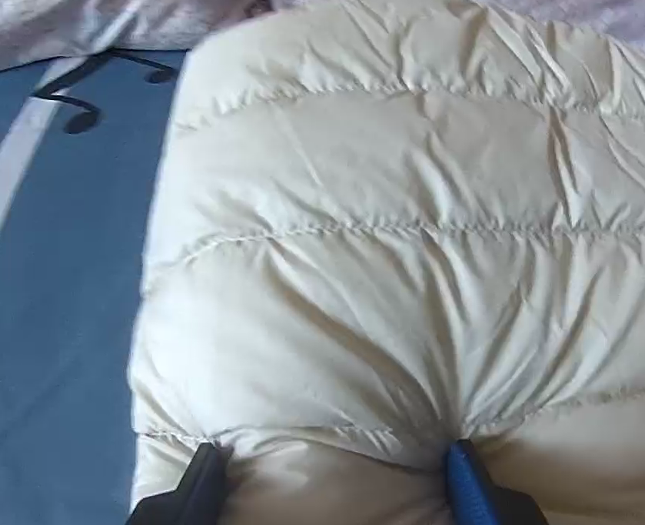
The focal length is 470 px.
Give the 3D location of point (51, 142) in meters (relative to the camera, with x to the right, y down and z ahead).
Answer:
(-0.172, -0.083, 0.263)

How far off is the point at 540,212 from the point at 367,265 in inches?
1.95

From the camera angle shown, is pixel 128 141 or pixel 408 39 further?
pixel 128 141

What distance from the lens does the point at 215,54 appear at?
148 millimetres

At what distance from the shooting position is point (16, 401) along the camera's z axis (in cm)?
16.9

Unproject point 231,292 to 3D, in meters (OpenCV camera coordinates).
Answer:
(-0.022, 0.007, 0.113)

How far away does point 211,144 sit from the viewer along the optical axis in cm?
13.1

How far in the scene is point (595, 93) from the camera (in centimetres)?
13.0

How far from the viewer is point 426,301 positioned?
0.11 meters

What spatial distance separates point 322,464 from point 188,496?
32 mm

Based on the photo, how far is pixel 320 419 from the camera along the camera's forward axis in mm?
104

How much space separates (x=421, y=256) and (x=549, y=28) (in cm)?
10.5

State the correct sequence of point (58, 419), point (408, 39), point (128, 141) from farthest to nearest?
point (128, 141)
point (58, 419)
point (408, 39)

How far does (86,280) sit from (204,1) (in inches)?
8.85

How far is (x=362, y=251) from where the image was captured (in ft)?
0.37

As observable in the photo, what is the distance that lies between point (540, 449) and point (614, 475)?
2.5 cm

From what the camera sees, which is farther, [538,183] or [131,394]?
[131,394]

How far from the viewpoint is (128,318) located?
20.3 cm

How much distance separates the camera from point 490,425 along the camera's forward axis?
0.363 feet

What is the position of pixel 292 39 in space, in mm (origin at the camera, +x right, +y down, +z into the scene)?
(-10, -71, 138)

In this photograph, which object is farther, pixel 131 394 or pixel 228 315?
pixel 131 394

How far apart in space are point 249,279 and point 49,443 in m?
0.13

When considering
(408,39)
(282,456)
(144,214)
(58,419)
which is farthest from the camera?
(144,214)
